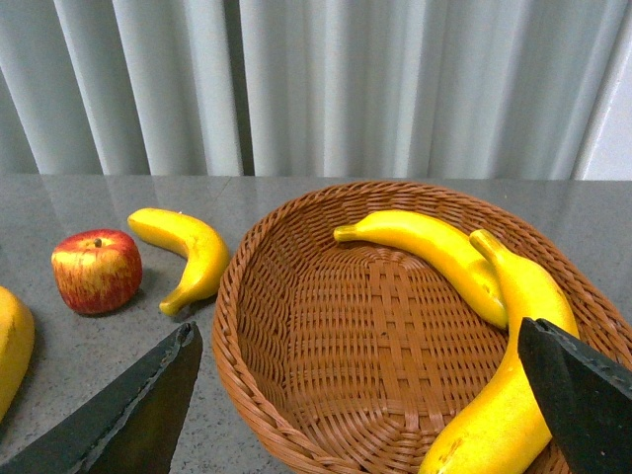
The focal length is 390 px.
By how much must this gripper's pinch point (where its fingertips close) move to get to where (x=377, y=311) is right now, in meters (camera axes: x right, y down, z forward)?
(0.043, 0.036, 0.228)

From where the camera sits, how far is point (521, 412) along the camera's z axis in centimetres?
19.5

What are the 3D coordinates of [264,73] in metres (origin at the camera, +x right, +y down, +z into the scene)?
(-0.077, -0.246, 0.572)

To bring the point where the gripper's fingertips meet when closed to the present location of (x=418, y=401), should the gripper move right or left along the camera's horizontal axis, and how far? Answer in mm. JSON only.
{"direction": "right", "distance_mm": 57}

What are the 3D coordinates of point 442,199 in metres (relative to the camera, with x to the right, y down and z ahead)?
(0.129, -0.043, 0.403)

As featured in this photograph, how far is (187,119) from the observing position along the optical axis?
2.109 ft

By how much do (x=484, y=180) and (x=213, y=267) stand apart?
1.541 ft

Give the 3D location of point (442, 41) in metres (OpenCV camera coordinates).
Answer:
(0.180, -0.286, 0.558)

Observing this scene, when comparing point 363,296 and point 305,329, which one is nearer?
point 305,329

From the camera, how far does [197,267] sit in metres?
0.353

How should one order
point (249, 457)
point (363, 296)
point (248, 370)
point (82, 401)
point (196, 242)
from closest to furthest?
point (248, 370) → point (249, 457) → point (82, 401) → point (363, 296) → point (196, 242)

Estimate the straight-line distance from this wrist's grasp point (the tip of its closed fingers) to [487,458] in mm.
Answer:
130

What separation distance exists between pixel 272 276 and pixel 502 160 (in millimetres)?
482

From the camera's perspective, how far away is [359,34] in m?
0.554

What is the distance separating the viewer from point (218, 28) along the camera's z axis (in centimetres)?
53.9

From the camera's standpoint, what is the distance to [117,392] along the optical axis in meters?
0.072

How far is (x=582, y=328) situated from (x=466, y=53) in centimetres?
45.0

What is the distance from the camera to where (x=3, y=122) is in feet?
2.069

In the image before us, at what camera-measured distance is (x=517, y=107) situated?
0.592 meters

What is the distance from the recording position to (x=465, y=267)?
0.327 metres

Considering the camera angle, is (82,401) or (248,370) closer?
(248,370)

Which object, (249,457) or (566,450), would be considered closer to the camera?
(566,450)

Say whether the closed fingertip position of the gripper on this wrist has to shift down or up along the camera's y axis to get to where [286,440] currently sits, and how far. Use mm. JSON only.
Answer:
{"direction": "down", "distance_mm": 62}

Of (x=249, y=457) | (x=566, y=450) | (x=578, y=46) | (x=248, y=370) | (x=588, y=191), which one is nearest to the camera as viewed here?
(x=566, y=450)

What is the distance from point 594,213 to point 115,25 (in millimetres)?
717

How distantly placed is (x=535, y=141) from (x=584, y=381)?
650mm

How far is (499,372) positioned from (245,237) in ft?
0.695
